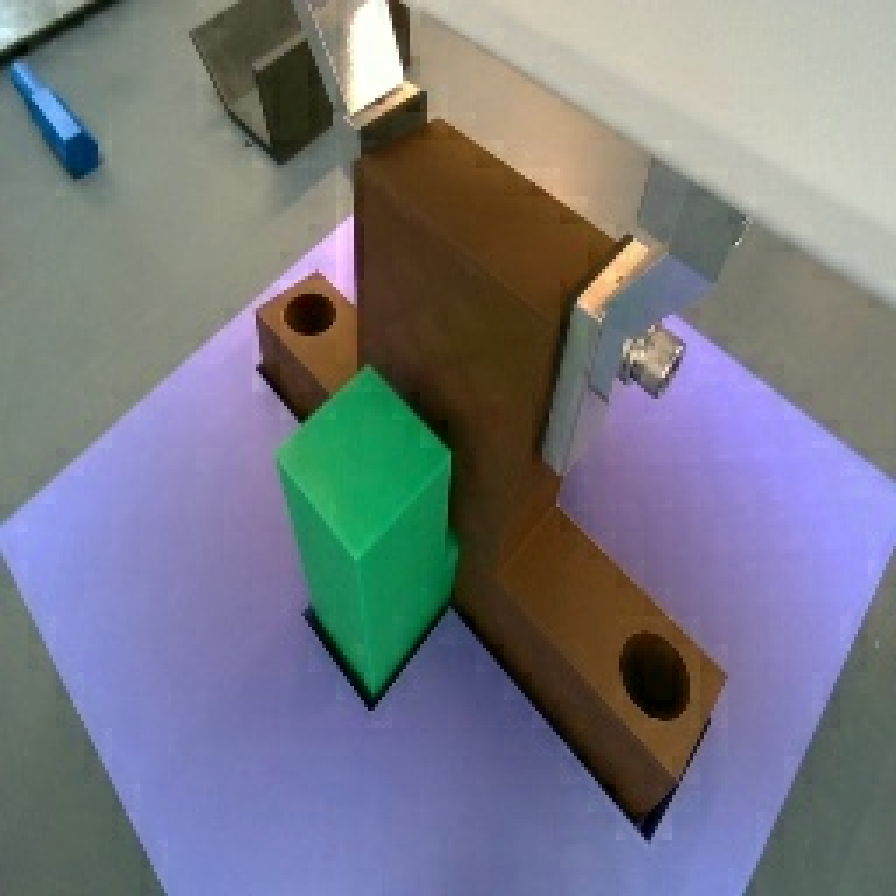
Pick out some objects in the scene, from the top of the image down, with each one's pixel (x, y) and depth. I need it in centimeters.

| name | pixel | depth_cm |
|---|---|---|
| gray metal bracket | [355, 47] | 13.4 |
| gray metal bracket | [257, 54] | 38.0 |
| blue plastic peg | [75, 148] | 34.9 |
| gray metal bracket | [614, 330] | 10.7 |
| green block | [365, 484] | 12.7 |
| purple square board | [159, 575] | 18.4 |

